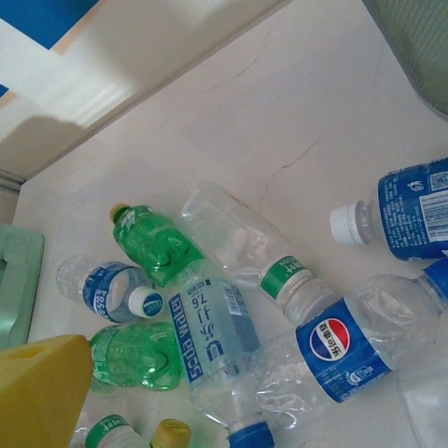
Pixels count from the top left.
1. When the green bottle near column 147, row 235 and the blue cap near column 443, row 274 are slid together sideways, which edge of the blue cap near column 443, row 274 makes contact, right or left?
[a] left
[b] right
[a]
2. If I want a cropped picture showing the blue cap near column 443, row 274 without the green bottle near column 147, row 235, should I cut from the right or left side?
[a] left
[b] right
[a]
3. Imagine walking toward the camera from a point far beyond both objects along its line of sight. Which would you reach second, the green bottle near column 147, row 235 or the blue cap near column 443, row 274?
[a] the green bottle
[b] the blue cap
[b]
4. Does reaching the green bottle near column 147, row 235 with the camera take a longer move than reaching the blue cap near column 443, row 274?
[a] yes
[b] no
[a]
